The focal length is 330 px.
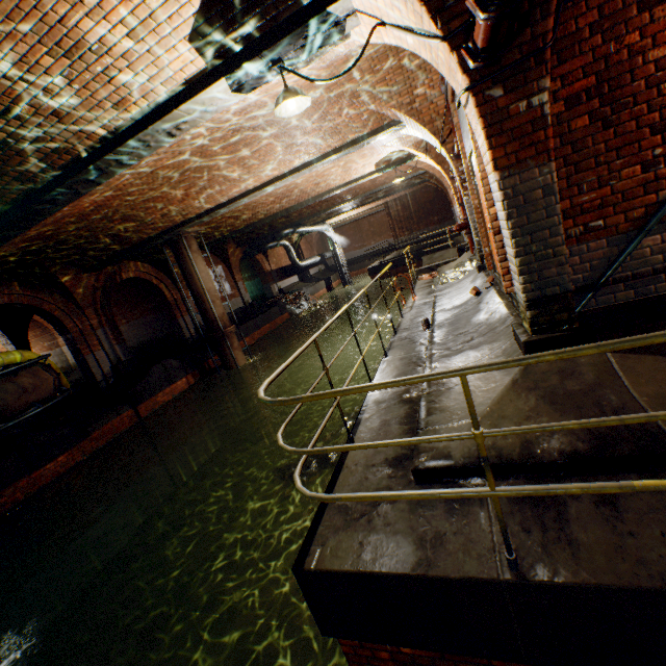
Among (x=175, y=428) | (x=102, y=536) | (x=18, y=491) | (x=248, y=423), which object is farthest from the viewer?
(x=248, y=423)

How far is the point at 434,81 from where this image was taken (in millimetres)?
6422

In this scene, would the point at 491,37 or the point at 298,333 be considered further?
the point at 298,333

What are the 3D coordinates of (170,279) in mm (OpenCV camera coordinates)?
(-8383, -2759, 17141)

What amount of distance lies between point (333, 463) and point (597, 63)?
12.2 meters

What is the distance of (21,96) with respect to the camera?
353 cm

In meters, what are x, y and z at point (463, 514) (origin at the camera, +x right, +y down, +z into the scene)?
(0.95, 1.32, 2.43)

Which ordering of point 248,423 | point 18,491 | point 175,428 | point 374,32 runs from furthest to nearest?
point 248,423, point 175,428, point 18,491, point 374,32

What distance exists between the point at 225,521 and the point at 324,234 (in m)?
33.6

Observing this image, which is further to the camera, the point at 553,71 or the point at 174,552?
the point at 174,552

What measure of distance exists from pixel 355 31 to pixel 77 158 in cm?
409

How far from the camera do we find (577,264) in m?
3.28

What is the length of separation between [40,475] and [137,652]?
5.09 meters

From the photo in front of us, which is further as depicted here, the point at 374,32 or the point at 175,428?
the point at 175,428

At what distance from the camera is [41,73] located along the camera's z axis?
334cm

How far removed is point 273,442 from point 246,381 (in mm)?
3158

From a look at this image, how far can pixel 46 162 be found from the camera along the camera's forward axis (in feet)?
15.2

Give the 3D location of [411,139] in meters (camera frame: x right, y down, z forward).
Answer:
(2.57, -6.32, 10.91)

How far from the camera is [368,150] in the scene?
10938 millimetres

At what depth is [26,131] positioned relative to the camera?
4.01m

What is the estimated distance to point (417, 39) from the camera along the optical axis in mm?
2996

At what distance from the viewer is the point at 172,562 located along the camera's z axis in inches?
397

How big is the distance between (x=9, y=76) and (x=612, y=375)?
639 centimetres
